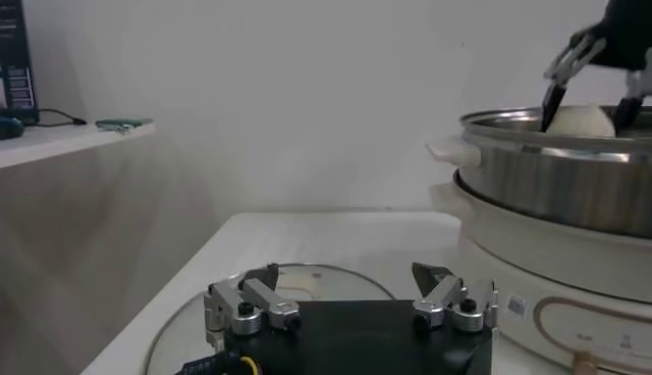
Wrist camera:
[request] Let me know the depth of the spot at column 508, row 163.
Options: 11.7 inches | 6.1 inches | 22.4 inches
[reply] 11.7 inches
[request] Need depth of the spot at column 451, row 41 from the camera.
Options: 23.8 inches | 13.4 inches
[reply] 23.8 inches
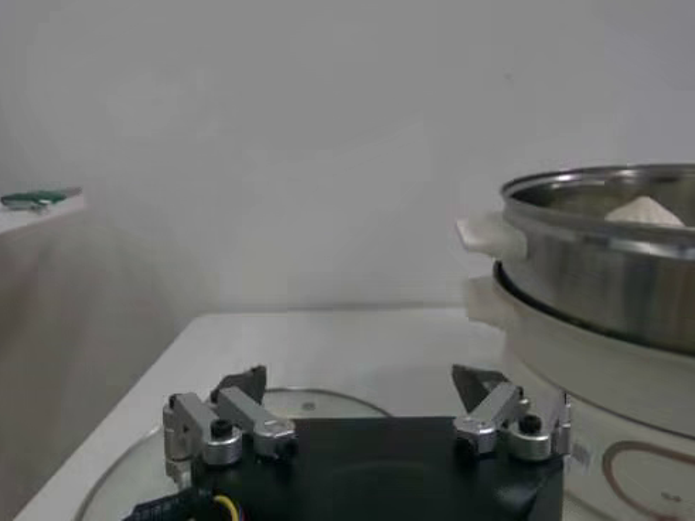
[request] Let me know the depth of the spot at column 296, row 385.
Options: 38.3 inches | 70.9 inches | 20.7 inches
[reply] 20.7 inches
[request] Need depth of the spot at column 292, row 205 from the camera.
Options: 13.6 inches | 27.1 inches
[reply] 27.1 inches
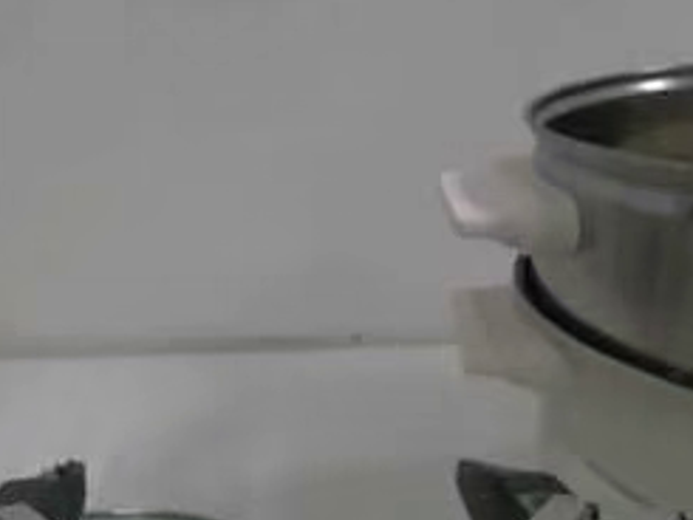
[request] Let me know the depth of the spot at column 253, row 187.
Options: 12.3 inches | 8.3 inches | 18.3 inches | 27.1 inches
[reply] 27.1 inches
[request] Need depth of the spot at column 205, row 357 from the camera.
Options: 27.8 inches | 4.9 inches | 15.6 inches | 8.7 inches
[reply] 27.8 inches
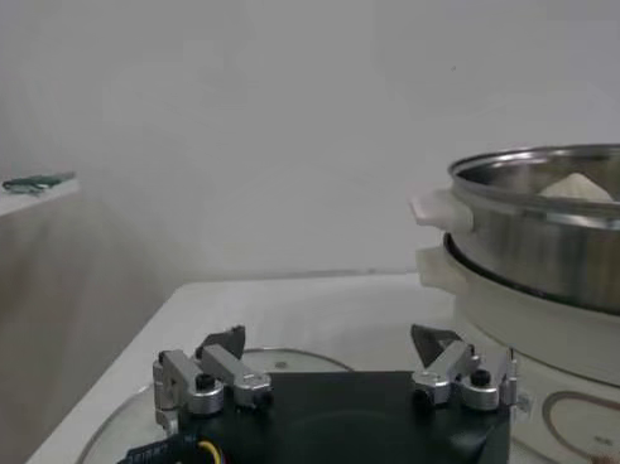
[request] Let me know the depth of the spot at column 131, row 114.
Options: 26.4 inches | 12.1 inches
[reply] 26.4 inches
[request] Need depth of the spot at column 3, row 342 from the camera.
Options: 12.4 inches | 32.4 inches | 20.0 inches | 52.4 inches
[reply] 32.4 inches
